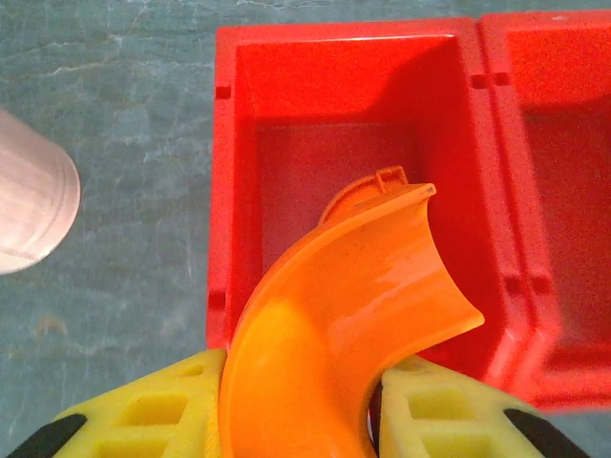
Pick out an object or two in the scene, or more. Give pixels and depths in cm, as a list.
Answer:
- orange curved arch (344, 315): 7.4 cm

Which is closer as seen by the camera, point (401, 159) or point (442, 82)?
point (442, 82)

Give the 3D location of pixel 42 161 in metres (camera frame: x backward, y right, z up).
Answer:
(-0.207, -0.144, 0.038)

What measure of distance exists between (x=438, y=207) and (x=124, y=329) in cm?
18.9

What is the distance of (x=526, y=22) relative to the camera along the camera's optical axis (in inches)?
6.61

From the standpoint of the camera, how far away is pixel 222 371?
0.257ft

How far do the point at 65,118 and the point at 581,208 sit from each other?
1.104 ft

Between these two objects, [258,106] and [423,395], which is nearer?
[423,395]

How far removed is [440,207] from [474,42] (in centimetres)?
7.7

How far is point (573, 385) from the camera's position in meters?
0.17

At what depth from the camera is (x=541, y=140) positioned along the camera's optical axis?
0.24 metres

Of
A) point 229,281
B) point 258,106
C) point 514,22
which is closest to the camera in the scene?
point 229,281

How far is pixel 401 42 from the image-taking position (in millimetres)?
172

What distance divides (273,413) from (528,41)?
195mm

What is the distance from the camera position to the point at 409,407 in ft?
0.21

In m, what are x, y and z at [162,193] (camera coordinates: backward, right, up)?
(-0.237, -0.087, 0.023)

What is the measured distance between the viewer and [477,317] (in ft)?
0.24

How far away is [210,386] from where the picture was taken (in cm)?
7.2
